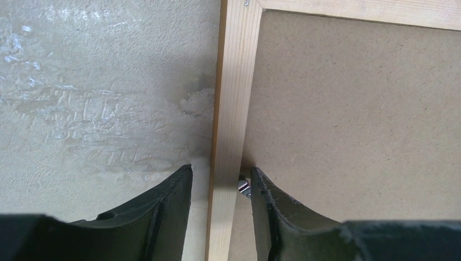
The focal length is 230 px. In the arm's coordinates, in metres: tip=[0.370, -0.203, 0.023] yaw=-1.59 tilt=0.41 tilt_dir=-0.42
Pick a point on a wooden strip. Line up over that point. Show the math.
Wooden strip: at (241, 16)
Going straight down, the gripper lands at: (221, 170)
Gap right in the image ≈ 0.010 m
Gap up in the image ≈ 0.088 m
Image right, in the arm's axes = (cos(yaw), sin(yaw)) = (cos(-1.59), sin(-1.59)) = (-0.019, -1.000)
Image up, in the arm's axes = (-sin(yaw), cos(yaw)) = (1.000, -0.019)
Move = gap right * image right + gap up * image up = 0.010 * (-0.019, -1.000) + 0.088 * (1.000, -0.019) = (0.088, -0.012) m
Target = tip + move = (0.370, -0.203) + (0.088, -0.012) = (0.458, -0.215) m
Length of the move = sqrt(0.088^2 + (-0.012)^2) = 0.089 m
Lined up already (within 0.02 m)? 0.089 >= 0.02, so no
